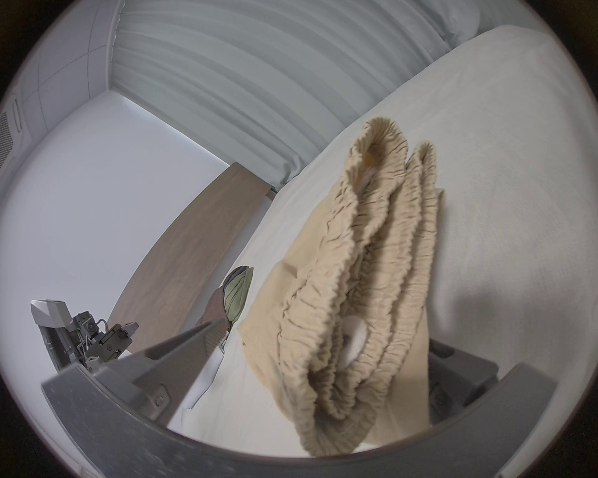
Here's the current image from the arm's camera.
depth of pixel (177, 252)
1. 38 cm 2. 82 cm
2
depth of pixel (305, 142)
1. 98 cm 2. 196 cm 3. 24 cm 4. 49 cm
1
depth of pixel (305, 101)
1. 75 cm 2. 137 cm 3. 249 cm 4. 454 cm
1
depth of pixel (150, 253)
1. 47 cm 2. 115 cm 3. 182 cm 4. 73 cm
4
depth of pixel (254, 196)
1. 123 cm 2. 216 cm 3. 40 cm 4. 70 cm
1
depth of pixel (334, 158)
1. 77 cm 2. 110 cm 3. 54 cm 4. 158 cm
3
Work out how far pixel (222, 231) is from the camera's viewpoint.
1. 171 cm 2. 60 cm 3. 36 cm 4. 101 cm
4
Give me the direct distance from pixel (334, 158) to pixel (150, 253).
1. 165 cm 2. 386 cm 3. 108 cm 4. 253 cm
3
